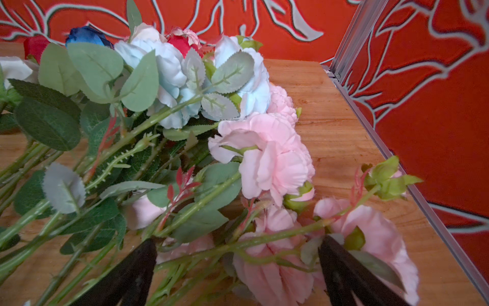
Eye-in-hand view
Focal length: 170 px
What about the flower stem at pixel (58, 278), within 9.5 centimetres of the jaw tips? no
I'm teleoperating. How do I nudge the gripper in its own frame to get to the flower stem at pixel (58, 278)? left by 14.2 centimetres, down by 6.1 centimetres, forward by 1.8 centimetres
